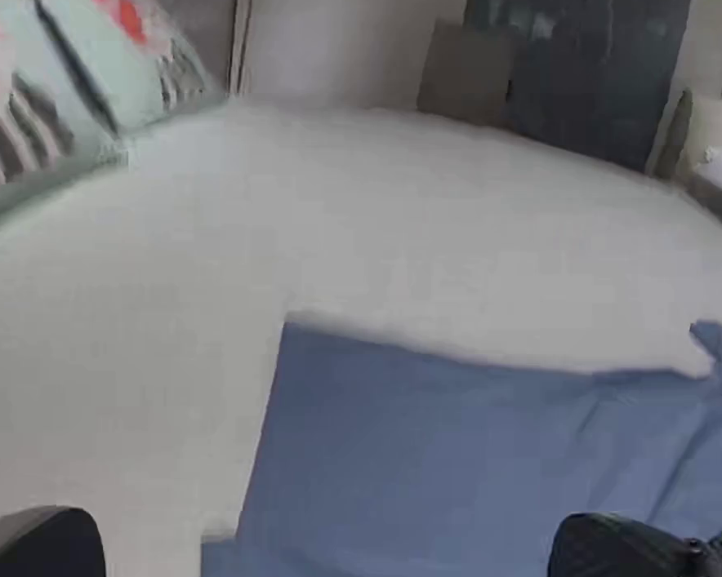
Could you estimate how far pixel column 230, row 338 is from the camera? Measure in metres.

Depth: 0.365 m.

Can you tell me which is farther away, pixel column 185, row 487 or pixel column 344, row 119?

Pixel column 344, row 119.

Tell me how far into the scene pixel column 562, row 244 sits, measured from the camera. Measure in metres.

It's about 0.667 m away.

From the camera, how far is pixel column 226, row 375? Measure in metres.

Approximately 0.330 m.

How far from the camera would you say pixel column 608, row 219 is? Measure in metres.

Close to 0.831 m.

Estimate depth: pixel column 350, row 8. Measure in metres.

Maybe 2.440 m.

